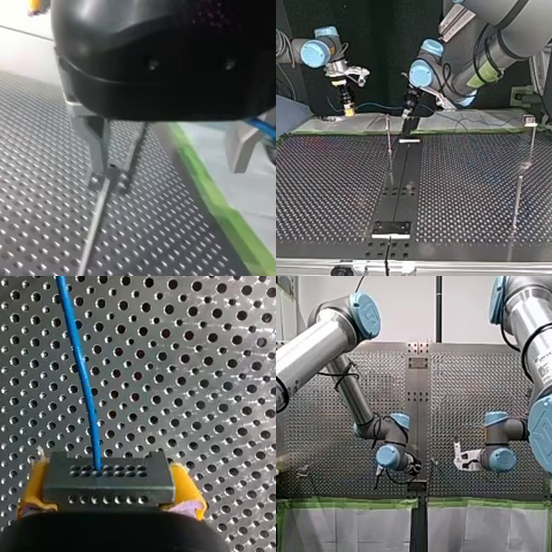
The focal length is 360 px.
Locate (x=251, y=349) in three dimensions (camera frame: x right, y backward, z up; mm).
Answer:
(96, -321, 55)

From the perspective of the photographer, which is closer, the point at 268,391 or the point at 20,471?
the point at 268,391

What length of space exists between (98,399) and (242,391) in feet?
0.427

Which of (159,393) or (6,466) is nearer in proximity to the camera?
(159,393)

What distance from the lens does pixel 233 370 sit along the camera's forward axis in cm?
32.7

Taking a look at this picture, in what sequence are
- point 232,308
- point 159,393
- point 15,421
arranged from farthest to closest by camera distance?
1. point 15,421
2. point 159,393
3. point 232,308

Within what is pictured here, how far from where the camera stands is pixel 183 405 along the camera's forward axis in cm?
33.9

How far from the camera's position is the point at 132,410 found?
0.344 m

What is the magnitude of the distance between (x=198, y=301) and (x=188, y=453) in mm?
138

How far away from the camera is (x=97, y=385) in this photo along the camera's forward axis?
34.1 centimetres

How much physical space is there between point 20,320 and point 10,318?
0.011 meters

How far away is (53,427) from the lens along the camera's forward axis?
1.183 feet

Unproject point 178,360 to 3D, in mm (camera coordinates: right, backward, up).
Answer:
(36, -329, 48)

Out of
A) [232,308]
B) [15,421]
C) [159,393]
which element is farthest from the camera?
[15,421]

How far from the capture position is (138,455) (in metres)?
0.357

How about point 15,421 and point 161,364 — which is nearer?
point 161,364

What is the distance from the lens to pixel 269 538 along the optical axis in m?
0.367

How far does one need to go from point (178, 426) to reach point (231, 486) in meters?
0.079

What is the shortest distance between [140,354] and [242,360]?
0.088 meters

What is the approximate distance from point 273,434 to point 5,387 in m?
0.258

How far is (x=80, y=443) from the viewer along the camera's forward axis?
358mm

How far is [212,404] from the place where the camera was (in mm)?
336

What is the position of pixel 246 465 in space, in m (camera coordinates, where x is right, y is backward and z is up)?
(0.102, -0.351, -0.049)
